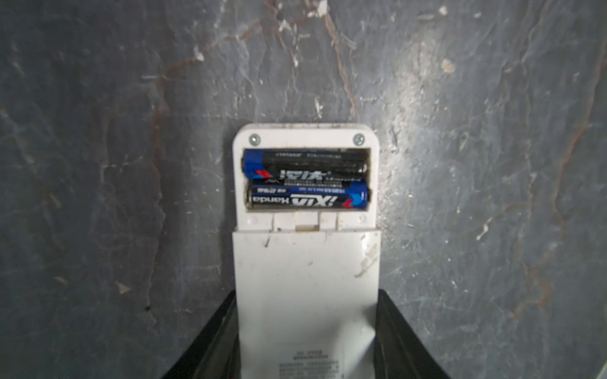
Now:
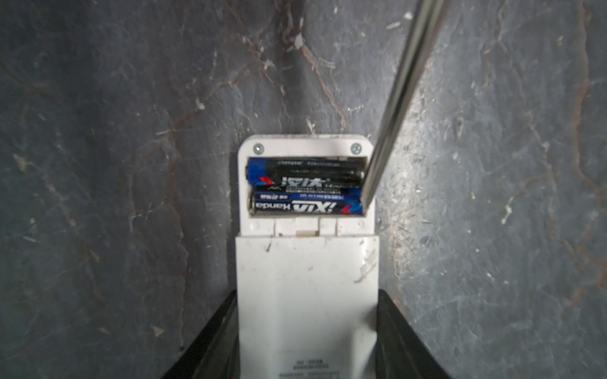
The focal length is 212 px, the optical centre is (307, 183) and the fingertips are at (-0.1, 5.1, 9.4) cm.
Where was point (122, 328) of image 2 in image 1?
[82, 280]
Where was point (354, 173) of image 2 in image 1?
[357, 166]
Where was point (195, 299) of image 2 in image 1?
[167, 263]
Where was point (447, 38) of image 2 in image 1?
[475, 46]
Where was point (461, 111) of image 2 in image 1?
[469, 126]
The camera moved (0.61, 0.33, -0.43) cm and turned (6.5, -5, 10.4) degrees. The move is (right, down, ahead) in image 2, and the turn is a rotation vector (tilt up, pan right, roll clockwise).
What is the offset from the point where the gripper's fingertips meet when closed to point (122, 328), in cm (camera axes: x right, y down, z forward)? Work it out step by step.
Same point in image 1: (82, 280)
Lens distortion: small, but non-square pixels can throw off triangulation
Depth by eye: about 9.8 cm
Right of the camera: about -8.6 cm
Down from the camera: about 6.3 cm
From the fingertips = (right, down, depth) - fingertips = (-8.6, 6.3, 9.8) - (-0.1, 5.1, 9.4) = (-8.5, 1.2, 0.4) cm
Between the fingers? no
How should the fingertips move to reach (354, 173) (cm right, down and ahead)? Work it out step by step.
Same point in image 1: (357, 166)
Lens distortion: small
Corrected for the turn = (357, 166) rotated by (-6.5, 5, -10.4) degrees = (375, 179)
Parallax in x = 375 - 354 = 21 px
Pixels from centre = 375 - 307 = 68 px
Depth = (focal length * move right - pixels from centre * move ahead) / parallax = (212 * 0.61 - 68 * (-0.43)) / 21 = (129.32 - (-29.24)) / 21 = 158.56 / 21 = 7.6 cm
Right of the camera = (x - centre x) * depth / focal length = (354 - 307) * 7.6 / 212 = 1.7 cm
Down from the camera = (y - centre y) * depth / focal length = (173 - 183) * 7.6 / 212 = -0.4 cm
From the fingertips = (right, down, depth) - fingertips = (1.7, -0.4, 7.6) - (-0.1, 5.1, 9.4) = (1.8, -5.5, -1.8) cm
Between the fingers? no
